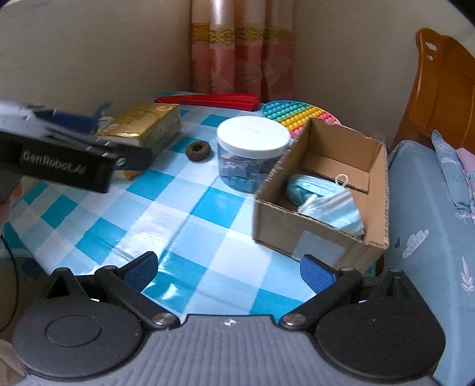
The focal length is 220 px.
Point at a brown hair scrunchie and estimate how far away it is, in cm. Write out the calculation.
Position in the image: (198, 151)
Edge pixels: (186, 155), (210, 147)
Size in the image = √((210 - 186)² + (155 - 147)²) = 25 px
Real size ≈ 4.2 cm
Distance from the camera = focal length × real size / size in the image = 220 × 4.2 / 25 = 37.0 cm
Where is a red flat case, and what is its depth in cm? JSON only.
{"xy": [214, 99], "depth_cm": 51.5}
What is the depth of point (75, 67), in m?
0.302
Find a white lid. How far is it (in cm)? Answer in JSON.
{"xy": [252, 151], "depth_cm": 25.8}
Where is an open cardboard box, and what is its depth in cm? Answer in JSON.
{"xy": [323, 237], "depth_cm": 18.7}
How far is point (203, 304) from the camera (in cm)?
19.6
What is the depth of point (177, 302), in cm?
19.6
